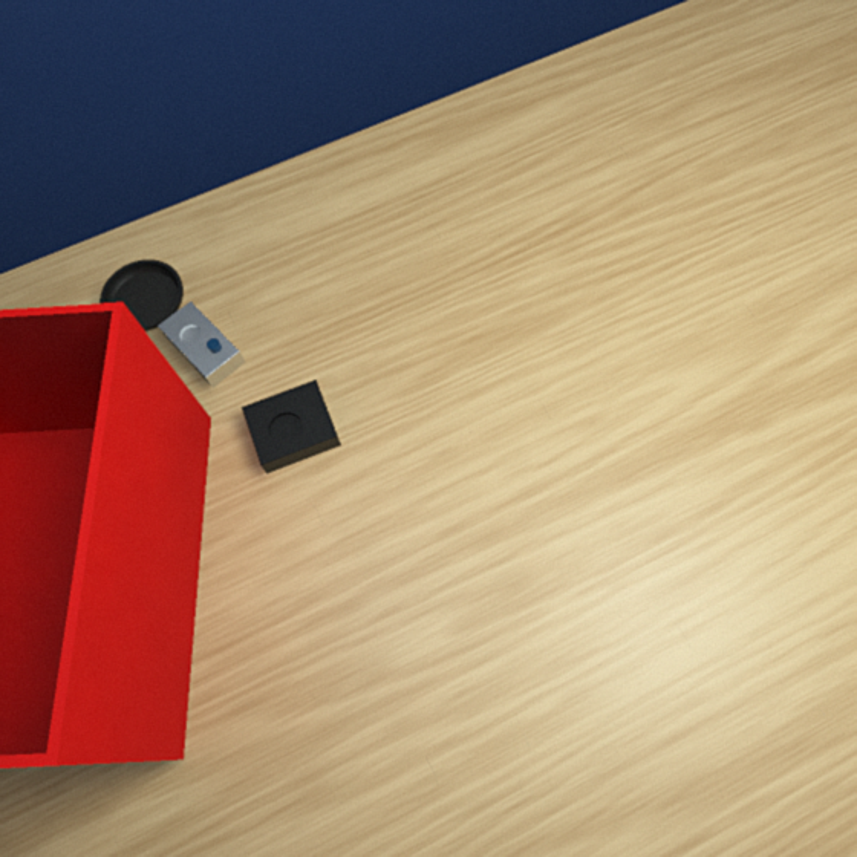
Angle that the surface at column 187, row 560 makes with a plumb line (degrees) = 0 degrees
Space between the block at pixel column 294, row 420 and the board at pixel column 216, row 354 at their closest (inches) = 1.7 in
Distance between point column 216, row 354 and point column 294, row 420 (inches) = 3.6 in
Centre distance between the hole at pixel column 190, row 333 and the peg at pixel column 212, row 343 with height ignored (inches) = 1.1 in
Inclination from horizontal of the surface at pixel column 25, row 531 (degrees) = 0 degrees
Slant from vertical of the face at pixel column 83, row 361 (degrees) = 0 degrees
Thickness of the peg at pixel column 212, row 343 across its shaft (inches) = 0.4 in
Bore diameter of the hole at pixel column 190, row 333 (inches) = 0.7 in
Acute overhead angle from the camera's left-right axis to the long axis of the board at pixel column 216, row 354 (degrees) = 47 degrees
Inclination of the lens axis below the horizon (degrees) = 67 degrees
